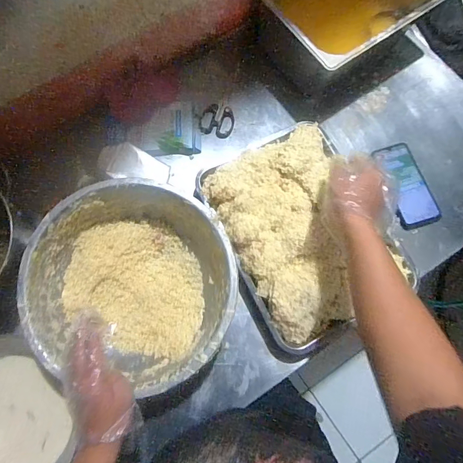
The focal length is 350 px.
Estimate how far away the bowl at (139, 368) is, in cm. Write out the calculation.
Edges: (17, 288), (238, 288)
True size ≈ 38.4 cm
Size in pixels = 238 - 17 = 221 px
Distance = focal length · true size / size in pixels = 350 · 38.4 / 221 = 60.8 cm
